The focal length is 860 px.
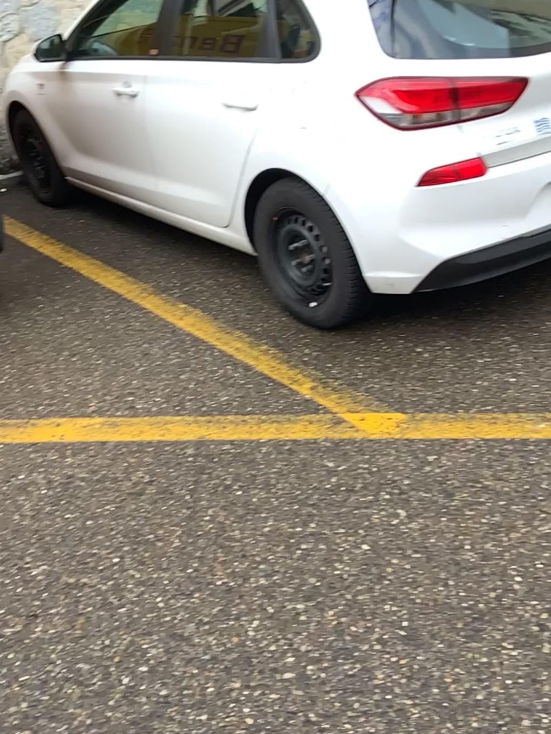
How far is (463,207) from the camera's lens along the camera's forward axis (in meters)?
2.94

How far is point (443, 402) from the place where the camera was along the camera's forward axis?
2.92m

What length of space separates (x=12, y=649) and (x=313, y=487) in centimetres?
93

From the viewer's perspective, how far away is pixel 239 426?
289 cm

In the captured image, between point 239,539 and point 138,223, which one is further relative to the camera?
point 138,223

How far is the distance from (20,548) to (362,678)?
1040 mm

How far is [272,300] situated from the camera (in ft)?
12.2

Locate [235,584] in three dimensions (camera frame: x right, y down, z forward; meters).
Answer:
(-0.10, 0.55, 2.24)

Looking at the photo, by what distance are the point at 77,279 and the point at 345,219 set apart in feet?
5.53

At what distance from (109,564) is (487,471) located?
111 cm

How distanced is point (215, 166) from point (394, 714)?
2.42 metres

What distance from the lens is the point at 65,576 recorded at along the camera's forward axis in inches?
91.3

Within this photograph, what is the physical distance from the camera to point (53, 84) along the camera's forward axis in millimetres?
4634

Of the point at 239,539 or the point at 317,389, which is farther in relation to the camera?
the point at 317,389

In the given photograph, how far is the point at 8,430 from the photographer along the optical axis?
300cm

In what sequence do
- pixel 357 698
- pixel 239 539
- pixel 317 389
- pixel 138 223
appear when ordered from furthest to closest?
pixel 138 223
pixel 317 389
pixel 239 539
pixel 357 698

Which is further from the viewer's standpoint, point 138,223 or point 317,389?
point 138,223

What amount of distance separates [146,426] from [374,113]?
1.32 meters

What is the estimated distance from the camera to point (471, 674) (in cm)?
192

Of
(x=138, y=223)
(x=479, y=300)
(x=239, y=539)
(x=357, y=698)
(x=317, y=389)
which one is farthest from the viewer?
(x=138, y=223)

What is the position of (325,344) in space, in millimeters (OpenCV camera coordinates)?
(194, -86, 3357)

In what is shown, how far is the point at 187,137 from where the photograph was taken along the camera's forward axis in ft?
12.2

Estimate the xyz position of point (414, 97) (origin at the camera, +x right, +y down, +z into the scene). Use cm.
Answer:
(47, -91, 285)
